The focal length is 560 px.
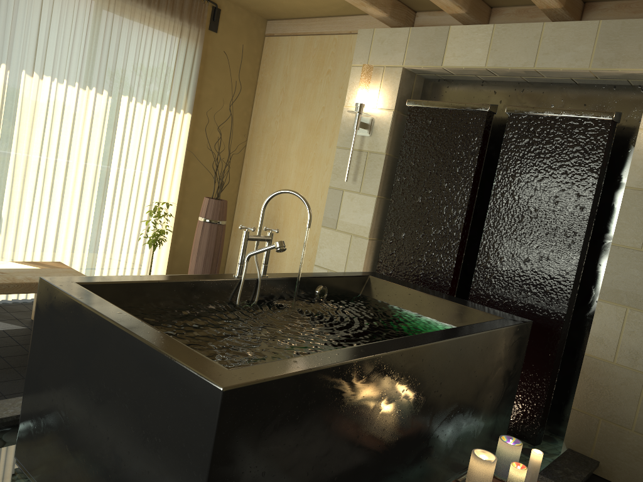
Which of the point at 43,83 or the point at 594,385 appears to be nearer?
the point at 594,385

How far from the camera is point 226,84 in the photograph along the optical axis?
507 cm

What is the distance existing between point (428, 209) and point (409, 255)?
34 centimetres

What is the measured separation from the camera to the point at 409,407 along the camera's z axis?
211 cm

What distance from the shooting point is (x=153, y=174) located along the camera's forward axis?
4677 mm

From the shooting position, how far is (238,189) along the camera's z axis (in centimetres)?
544

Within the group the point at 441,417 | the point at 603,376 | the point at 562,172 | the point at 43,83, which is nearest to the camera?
the point at 441,417

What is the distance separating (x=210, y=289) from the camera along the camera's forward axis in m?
2.53

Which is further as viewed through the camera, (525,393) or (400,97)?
(400,97)

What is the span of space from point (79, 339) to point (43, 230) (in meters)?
2.61

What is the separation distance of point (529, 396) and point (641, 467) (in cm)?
63

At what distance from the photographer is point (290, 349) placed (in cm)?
210

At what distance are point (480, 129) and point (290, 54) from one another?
87.8 inches

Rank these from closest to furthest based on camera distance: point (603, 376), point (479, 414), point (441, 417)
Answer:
point (441, 417), point (479, 414), point (603, 376)

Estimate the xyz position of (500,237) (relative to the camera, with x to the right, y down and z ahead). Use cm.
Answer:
(109, 3, 340)

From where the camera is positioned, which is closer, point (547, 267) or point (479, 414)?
point (479, 414)

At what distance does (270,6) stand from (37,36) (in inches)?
75.7

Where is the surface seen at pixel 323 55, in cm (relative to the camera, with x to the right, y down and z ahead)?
(1, -153, 481)

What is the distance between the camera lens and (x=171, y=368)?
1.49m

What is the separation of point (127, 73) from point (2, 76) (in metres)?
0.90

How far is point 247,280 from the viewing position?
2.70m

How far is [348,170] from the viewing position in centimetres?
403

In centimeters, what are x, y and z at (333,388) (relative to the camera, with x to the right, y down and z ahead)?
(4, 48, 170)
